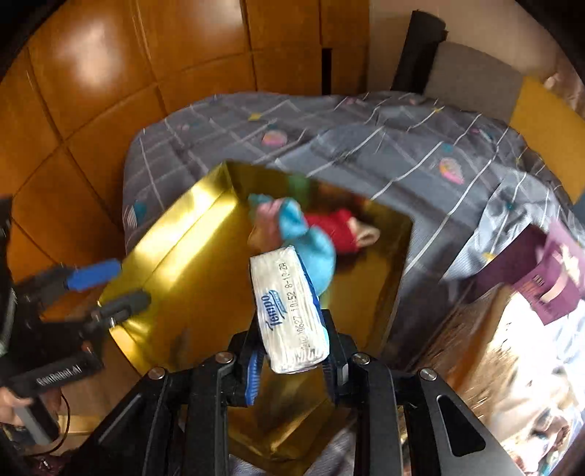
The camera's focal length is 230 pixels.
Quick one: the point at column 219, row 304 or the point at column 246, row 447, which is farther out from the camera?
the point at column 219, row 304
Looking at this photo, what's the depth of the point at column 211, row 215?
0.314 meters
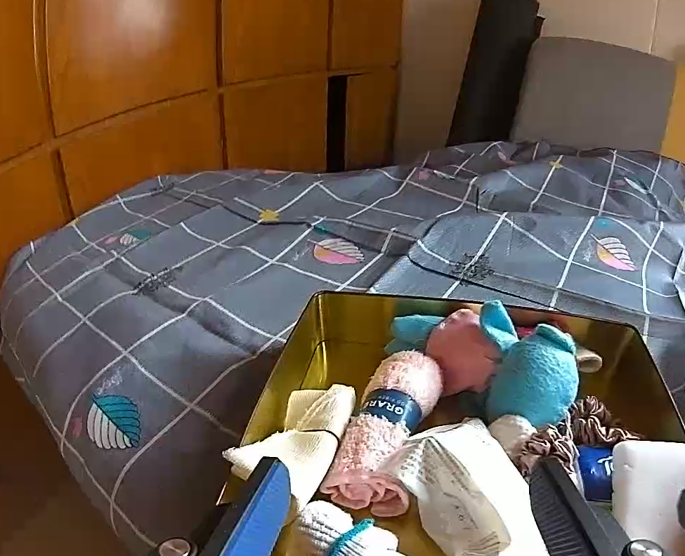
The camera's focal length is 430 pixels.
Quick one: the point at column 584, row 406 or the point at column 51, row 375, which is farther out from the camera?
the point at column 51, row 375
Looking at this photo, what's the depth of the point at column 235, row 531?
0.081 meters
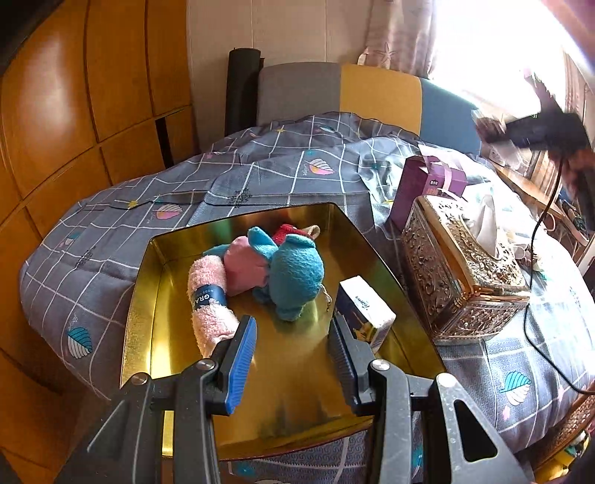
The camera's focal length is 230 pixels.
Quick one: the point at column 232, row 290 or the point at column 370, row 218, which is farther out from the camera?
the point at column 370, row 218
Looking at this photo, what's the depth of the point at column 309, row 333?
0.237 meters
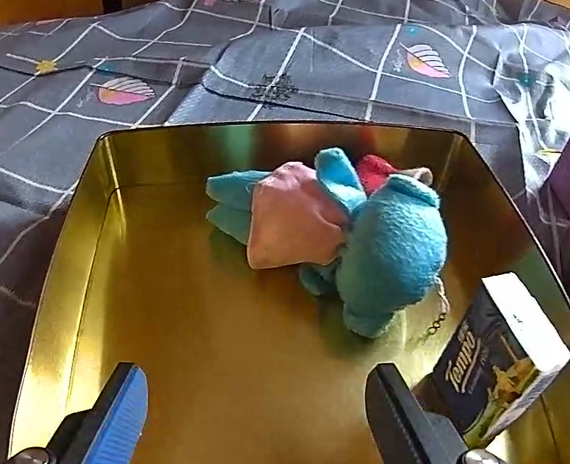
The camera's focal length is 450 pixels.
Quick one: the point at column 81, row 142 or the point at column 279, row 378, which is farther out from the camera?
the point at column 81, row 142
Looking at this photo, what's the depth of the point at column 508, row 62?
0.565 meters
